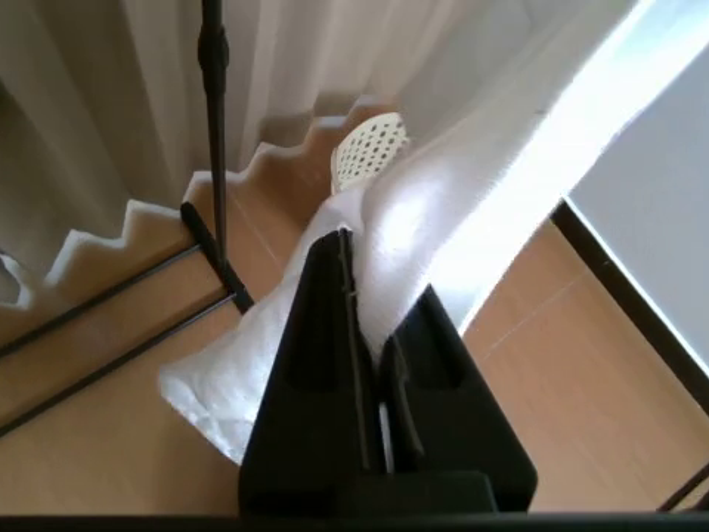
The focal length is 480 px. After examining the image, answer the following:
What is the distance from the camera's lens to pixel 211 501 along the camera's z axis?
109.3 cm

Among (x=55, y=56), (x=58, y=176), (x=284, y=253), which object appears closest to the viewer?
(x=55, y=56)

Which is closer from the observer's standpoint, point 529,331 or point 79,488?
point 79,488

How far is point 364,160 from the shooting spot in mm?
1237

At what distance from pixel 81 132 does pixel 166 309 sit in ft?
1.684

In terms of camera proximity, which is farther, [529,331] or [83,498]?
[529,331]

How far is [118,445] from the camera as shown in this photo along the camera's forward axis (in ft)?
3.546

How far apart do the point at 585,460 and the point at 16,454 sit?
4.678 ft

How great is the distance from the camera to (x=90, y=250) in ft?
3.941

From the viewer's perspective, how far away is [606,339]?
58.84 inches

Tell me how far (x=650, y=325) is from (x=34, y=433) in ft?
5.526

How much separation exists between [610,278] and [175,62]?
53.58 inches

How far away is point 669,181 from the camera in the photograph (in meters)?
1.261

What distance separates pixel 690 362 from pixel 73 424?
166.5 cm

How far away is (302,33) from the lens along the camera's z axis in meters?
0.990

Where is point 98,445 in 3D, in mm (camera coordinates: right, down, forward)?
(-595, 416, 1069)

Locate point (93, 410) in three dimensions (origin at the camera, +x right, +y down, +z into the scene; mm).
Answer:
(-617, 340, 1090)

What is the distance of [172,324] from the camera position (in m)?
1.190

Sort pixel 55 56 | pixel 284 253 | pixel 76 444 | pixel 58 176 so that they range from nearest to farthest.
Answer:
pixel 55 56 < pixel 58 176 < pixel 76 444 < pixel 284 253

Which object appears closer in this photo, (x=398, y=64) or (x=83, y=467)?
(x=83, y=467)

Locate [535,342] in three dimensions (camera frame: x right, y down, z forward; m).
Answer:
(0.518, 0.220, 1.433)

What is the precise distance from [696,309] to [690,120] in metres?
0.524

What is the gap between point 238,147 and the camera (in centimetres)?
122.7
